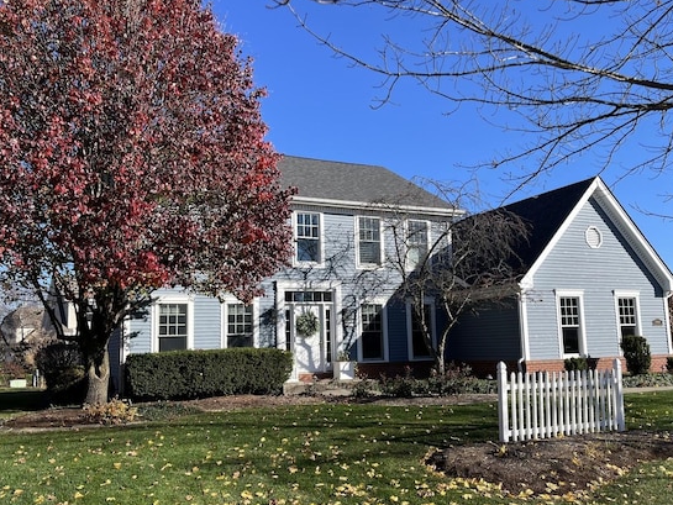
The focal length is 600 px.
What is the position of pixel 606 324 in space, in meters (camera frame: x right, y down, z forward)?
(9.05, 2.40, 20.07)

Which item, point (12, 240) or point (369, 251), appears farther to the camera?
point (369, 251)

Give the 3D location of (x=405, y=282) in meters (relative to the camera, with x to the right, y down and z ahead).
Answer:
(2.02, 0.87, 17.62)

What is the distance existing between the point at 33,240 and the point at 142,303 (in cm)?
393

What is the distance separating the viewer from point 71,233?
9.98 metres

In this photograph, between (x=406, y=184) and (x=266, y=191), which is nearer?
(x=266, y=191)

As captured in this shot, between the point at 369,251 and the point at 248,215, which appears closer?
the point at 248,215

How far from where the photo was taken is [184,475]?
6788mm

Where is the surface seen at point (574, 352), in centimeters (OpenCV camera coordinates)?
(774, 325, 1946)

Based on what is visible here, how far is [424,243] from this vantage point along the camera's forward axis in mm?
20452

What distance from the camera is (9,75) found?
10.3 metres

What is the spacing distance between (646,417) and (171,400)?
1113 cm

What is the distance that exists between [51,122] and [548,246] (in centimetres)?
1454

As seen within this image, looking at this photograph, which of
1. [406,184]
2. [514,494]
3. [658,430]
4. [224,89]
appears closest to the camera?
[514,494]

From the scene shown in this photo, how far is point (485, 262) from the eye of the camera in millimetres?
19196

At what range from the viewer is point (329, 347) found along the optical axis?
19.2 m

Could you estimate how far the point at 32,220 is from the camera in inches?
400

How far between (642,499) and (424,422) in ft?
14.8

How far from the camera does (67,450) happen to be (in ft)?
27.9

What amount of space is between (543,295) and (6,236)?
15.1 metres

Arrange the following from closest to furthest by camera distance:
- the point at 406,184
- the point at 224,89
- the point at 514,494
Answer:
the point at 514,494
the point at 224,89
the point at 406,184

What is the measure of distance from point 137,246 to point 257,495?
623cm

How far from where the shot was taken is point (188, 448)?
8.28 meters
